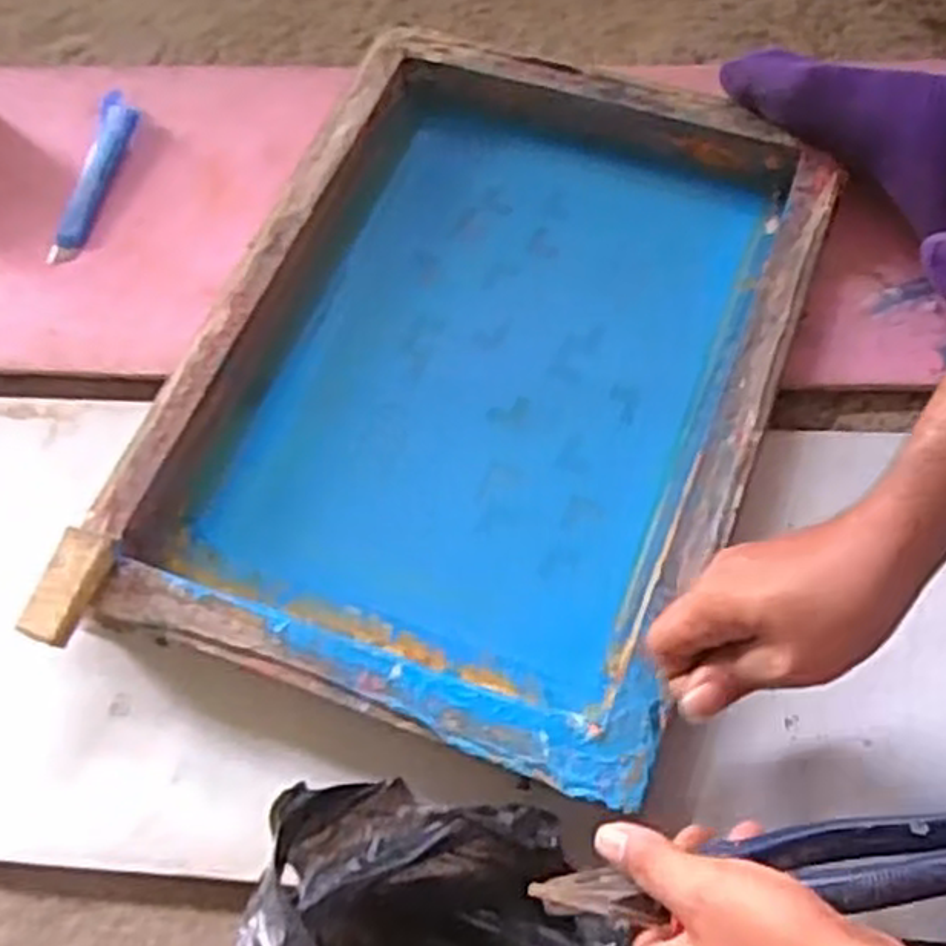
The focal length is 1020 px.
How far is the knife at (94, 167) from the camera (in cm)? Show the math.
Opposite edges: (119, 91), (57, 264)
Real span parallel to the image plane ≈ 13.5 cm
Span in the image = √((119 - 57)² + (264 - 91)²) = 184 px
Distance from the camera = focal length × real span / span in the image = 1020 × 13.5 / 184 = 74.8 cm
